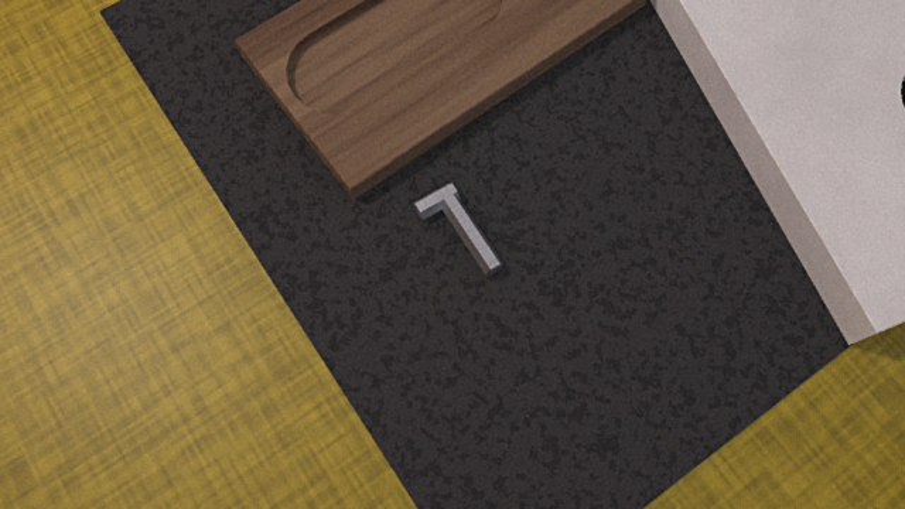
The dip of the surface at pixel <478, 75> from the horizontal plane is 0°.
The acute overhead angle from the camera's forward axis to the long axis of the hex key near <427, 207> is 32°.
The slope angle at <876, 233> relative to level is 0°.
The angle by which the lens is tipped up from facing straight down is 20°.
